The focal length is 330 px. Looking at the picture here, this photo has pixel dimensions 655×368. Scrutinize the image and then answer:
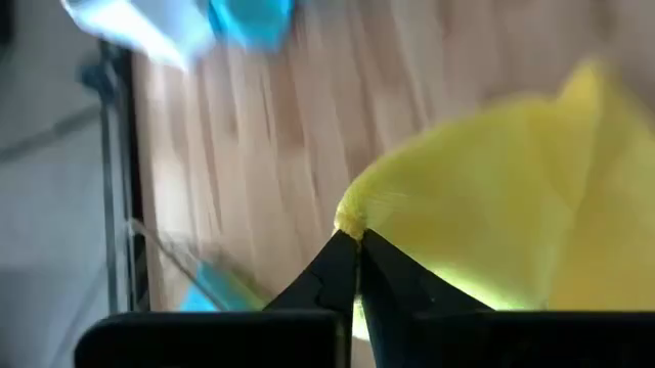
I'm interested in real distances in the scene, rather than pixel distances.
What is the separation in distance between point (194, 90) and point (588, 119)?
1.533 feet

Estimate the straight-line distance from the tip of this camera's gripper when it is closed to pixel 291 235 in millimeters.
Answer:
280

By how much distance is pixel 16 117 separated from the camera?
7.673 ft

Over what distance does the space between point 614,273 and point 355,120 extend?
26.6 centimetres

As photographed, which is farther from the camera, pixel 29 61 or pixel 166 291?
pixel 29 61

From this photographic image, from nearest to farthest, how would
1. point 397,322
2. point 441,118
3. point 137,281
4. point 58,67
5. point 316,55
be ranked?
point 397,322 → point 441,118 → point 316,55 → point 137,281 → point 58,67

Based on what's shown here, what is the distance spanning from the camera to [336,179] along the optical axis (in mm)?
369

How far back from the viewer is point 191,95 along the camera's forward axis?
18.81 inches

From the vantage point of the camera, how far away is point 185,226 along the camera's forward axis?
1.468 ft

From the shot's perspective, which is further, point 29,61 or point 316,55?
point 29,61

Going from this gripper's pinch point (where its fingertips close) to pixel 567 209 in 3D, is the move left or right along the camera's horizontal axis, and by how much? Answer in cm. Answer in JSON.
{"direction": "right", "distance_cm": 18.6}

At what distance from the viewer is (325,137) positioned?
0.381 m

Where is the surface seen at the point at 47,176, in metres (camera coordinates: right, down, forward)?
(-1.787, -0.069, 2.073)

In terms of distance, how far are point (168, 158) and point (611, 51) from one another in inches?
20.51

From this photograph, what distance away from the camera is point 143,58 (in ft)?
1.752

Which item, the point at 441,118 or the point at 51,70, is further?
the point at 51,70

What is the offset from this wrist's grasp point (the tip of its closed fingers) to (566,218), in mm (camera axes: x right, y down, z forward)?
(185, 7, 161)

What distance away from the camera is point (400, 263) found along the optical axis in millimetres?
78

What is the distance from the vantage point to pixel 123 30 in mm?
406

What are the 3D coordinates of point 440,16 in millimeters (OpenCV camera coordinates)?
(116, -179, 346)

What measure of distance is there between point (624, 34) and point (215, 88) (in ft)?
1.474

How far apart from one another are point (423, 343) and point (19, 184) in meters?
2.979

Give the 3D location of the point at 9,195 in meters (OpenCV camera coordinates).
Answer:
(-2.161, 0.058, 2.214)

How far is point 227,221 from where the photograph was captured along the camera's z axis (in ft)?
1.382

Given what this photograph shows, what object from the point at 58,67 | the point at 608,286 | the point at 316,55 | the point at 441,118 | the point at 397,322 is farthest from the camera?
the point at 58,67

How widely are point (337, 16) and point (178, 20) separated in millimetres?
210

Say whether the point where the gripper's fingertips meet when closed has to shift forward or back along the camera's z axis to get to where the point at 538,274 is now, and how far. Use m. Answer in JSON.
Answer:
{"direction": "forward", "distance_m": 0.156}
